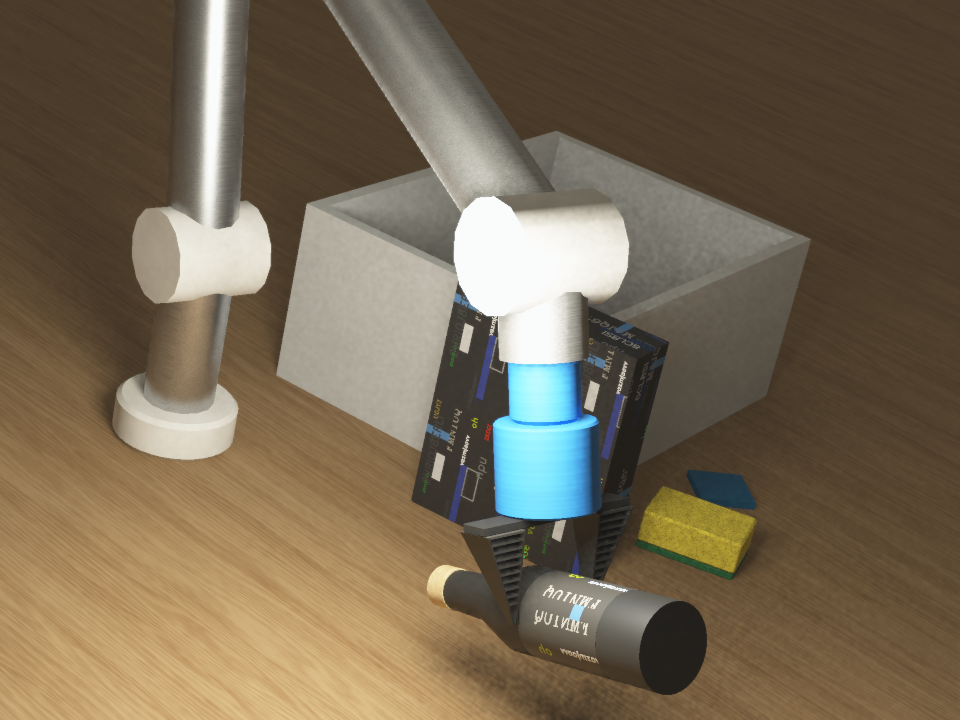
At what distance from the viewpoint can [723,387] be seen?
6.663 ft

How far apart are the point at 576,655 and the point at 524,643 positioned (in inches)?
2.08

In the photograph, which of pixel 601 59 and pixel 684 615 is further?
pixel 601 59

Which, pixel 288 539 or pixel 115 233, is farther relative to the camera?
pixel 115 233

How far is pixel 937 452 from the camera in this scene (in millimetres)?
2092

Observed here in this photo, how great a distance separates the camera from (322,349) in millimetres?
1917

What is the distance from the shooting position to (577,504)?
1400mm

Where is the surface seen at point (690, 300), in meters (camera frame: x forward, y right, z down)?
(1.886, 0.184, -0.052)

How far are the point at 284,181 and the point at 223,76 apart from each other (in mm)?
707

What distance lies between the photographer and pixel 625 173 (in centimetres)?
214.8

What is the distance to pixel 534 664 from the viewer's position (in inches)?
63.41

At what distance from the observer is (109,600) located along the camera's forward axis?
157.4 cm

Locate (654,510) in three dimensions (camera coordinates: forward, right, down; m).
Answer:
(1.793, 0.145, 0.125)

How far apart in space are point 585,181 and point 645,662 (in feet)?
3.005

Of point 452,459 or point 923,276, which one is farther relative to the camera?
point 923,276

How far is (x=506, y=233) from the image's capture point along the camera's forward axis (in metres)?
1.366

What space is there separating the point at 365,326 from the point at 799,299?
675 mm

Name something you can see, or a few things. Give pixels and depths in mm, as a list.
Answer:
- bottle (587, 625): 1372 mm
